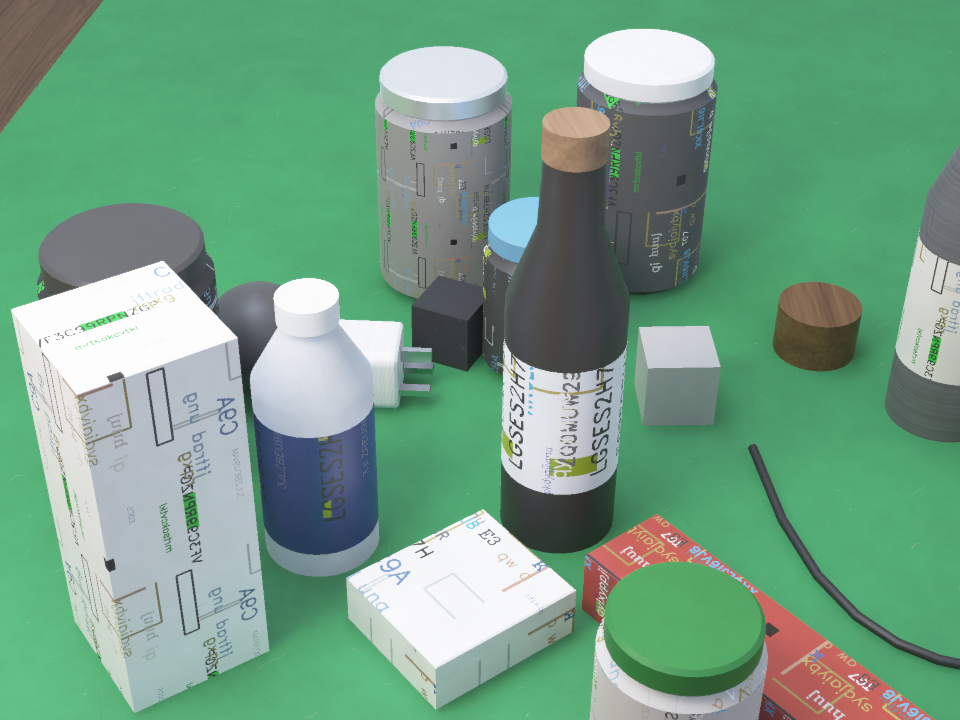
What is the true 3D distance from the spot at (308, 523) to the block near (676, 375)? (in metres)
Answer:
0.231
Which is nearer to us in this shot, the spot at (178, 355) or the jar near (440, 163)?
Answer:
spot at (178, 355)
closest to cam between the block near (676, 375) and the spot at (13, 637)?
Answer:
spot at (13, 637)
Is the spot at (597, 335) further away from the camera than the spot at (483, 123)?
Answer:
No
